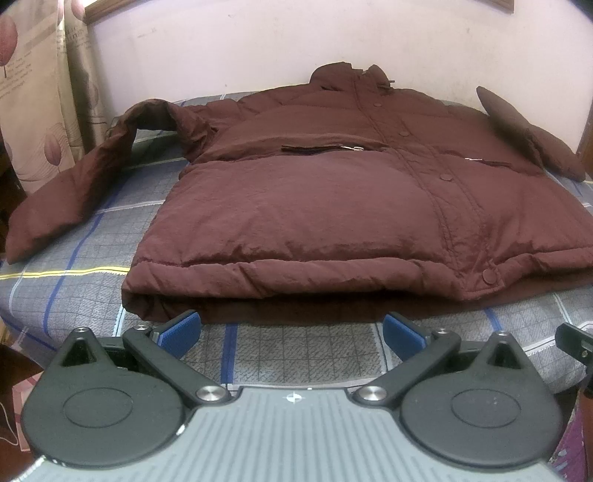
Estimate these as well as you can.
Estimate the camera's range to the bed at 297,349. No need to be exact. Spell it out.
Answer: Eighteen centimetres
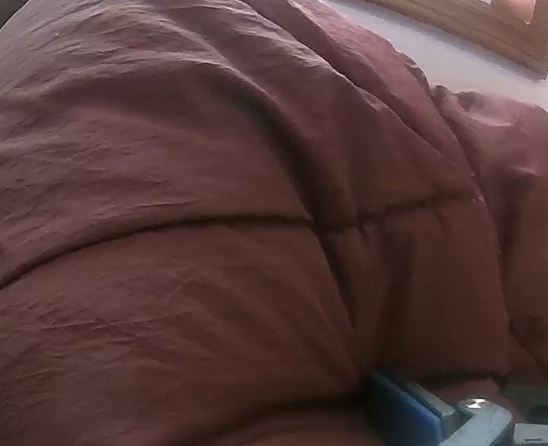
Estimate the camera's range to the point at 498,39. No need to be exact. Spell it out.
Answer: Sixty-six centimetres
